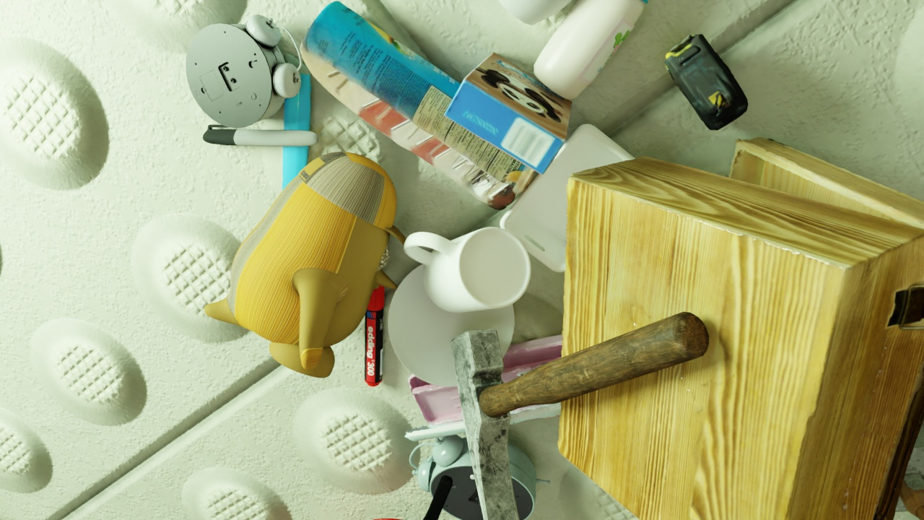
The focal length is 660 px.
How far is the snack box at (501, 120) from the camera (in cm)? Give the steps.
Edge pixels: (463, 80), (563, 143)
True size ~ 9.7 cm
Size in the image = sqrt((563 - 463)**2 + (143 - 80)**2) = 118 px
Distance from the camera = focal length * true size / size in the image = 660 * 9.7 / 118 = 54.3 cm
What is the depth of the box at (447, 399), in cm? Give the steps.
Edge pixels: (409, 383), (562, 348)
True size ~ 16.8 cm
Size in the image = sqrt((562 - 409)**2 + (383 - 348)**2) = 157 px
Distance from the camera = focal length * true size / size in the image = 660 * 16.8 / 157 = 70.6 cm
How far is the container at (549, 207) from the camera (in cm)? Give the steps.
Edge pixels: (615, 142), (528, 252)
True size ~ 13.1 cm
Size in the image = sqrt((615 - 528)**2 + (252 - 142)**2) = 140 px
Distance from the camera = focal length * true size / size in the image = 660 * 13.1 / 140 = 61.8 cm
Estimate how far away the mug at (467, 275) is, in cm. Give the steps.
Edge pixels: (409, 257), (525, 248)
True size ~ 11.1 cm
Size in the image = sqrt((525 - 409)**2 + (257 - 248)**2) = 116 px
Distance from the camera = focal length * true size / size in the image = 660 * 11.1 / 116 = 63.2 cm
